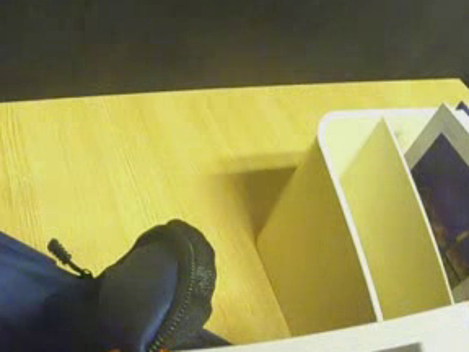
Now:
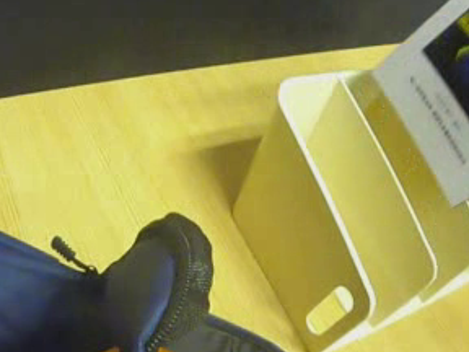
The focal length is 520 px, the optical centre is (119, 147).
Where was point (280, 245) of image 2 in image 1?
[300, 278]
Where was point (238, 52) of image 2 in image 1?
[280, 76]
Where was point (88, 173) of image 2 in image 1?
[112, 185]
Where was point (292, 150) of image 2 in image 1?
[324, 184]
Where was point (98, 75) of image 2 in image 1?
[135, 85]
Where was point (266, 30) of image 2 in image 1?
[312, 53]
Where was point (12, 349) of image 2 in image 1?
out of view
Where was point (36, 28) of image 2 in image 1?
[76, 33]
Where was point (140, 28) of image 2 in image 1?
[183, 41]
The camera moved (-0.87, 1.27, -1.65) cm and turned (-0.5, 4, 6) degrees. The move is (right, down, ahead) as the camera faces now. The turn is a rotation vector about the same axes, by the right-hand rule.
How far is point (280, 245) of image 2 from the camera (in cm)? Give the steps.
Match in image 1: (300, 278)
Lens distortion: too large to triangulate
Estimated depth: about 50.8 cm
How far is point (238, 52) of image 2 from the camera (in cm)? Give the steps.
Match in image 1: (280, 76)
Lens distortion: too large to triangulate
Estimated depth: about 76.5 cm
